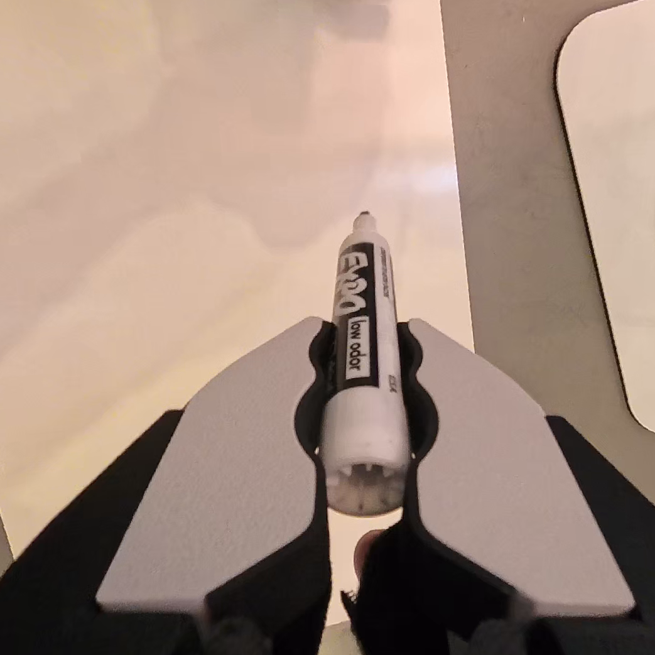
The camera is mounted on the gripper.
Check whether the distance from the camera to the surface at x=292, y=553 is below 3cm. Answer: no
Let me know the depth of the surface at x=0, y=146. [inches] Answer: 8.7in
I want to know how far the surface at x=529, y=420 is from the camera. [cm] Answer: 9.0cm
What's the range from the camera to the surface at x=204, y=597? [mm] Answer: 63mm
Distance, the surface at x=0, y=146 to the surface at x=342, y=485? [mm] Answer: 210mm
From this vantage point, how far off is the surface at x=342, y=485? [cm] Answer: 9.1cm
